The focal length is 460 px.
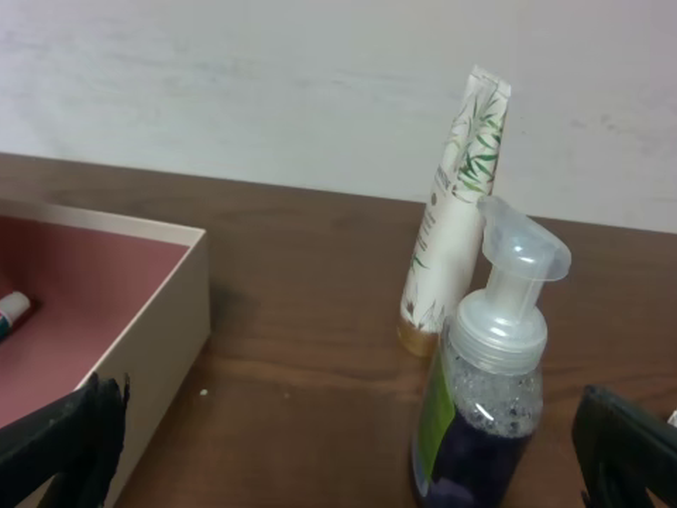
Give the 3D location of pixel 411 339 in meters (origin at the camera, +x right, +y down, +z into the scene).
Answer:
(0.057, 0.066, 0.354)

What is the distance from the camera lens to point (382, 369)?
34.2 cm

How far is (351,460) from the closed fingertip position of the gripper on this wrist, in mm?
201

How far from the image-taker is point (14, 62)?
1.792ft

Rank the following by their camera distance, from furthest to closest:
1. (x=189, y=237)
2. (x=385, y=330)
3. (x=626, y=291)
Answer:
(x=626, y=291)
(x=385, y=330)
(x=189, y=237)

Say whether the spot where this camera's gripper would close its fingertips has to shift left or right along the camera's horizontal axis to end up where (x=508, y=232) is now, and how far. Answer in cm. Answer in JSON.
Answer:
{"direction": "right", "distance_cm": 6.8}

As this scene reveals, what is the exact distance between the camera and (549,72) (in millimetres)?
516

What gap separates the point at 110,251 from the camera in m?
0.326

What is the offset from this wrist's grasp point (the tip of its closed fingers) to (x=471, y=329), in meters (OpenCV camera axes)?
(0.056, -0.002, 0.100)

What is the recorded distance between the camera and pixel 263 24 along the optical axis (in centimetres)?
50.7

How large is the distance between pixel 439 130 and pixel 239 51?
0.253 m

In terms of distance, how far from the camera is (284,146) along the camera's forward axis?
58.0 centimetres

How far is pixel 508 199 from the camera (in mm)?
602

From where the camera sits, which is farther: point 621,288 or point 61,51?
point 61,51

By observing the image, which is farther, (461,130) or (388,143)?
(388,143)

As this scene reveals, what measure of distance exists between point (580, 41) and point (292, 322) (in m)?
0.439

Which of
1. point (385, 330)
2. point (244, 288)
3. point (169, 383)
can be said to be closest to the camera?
point (169, 383)

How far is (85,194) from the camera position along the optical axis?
1.754 feet

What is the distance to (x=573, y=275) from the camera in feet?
1.603

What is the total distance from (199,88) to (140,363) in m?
0.406

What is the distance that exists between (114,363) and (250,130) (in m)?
0.413

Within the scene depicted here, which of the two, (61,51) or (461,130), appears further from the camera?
(61,51)

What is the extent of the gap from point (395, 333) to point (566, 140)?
35.9cm

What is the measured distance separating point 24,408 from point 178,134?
0.387 meters

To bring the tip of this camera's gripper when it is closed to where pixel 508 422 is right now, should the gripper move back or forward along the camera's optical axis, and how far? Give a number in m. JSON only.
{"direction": "forward", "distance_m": 0.091}

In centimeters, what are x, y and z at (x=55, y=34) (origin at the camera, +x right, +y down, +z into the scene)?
(-32.5, -25.2, 52.6)

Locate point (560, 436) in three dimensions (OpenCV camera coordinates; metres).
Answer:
(0.149, 0.122, 0.302)
